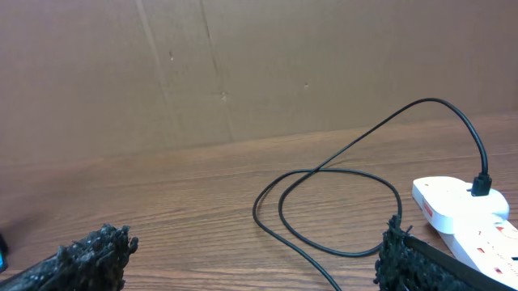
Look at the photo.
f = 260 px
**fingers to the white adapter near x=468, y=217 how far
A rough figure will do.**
28 cm from the fingertips.

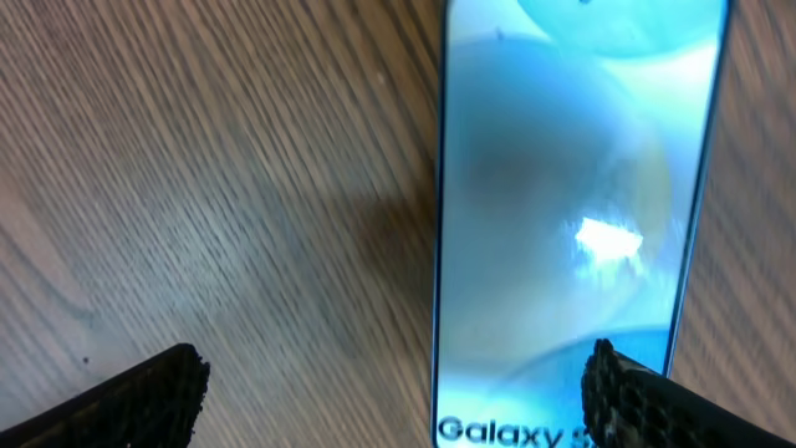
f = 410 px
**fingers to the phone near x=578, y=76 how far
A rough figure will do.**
9 cm from the fingertips.

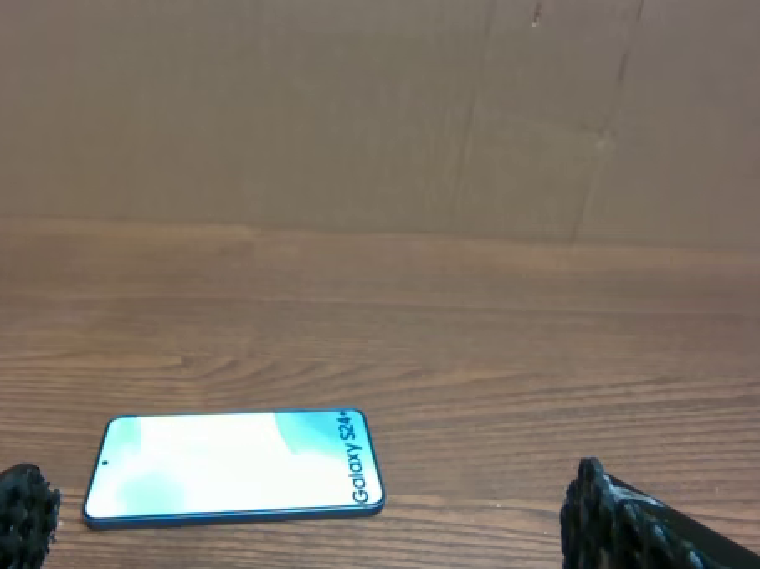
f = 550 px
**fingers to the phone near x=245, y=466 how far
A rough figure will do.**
22 cm from the fingertips.

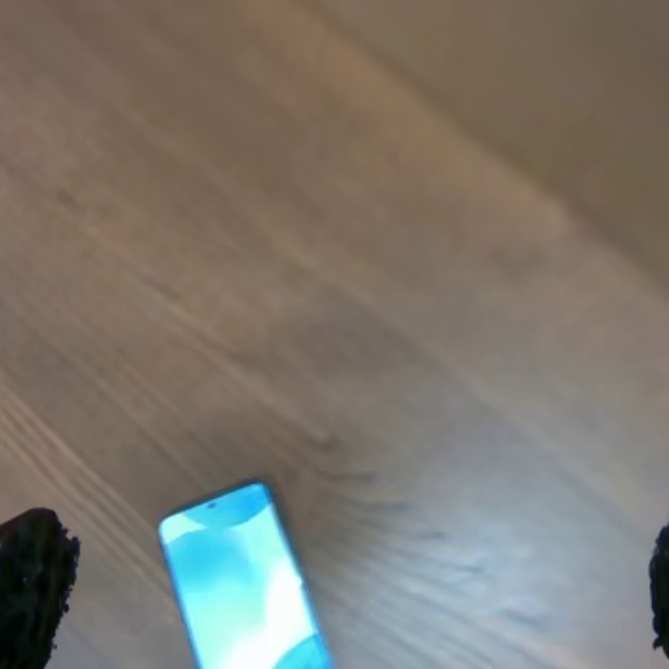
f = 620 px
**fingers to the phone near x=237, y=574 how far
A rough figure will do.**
33 cm from the fingertips.

